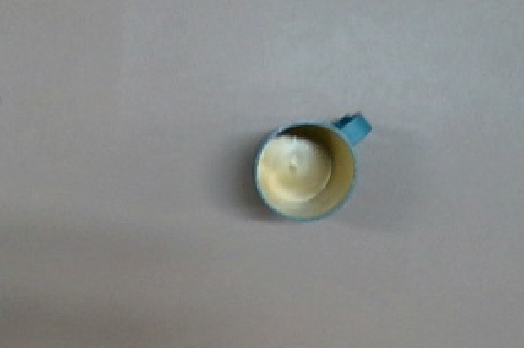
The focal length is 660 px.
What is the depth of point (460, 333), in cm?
63.5
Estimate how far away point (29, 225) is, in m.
0.638
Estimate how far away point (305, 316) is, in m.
0.639
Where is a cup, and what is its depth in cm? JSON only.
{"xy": [305, 166], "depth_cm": 61.8}
